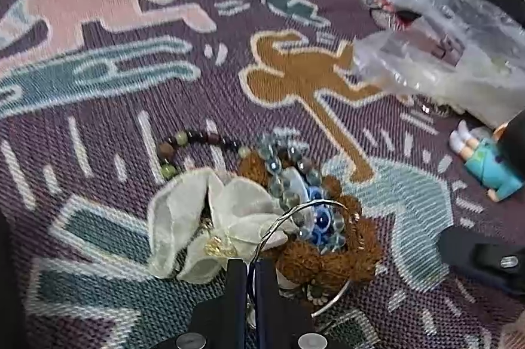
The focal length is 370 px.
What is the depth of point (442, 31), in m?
0.337
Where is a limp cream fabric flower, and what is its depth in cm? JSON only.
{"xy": [243, 207], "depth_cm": 17.0}
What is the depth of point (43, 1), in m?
0.293
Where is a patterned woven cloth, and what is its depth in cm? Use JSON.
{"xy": [60, 76], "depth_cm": 25.0}
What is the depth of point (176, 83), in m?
0.268
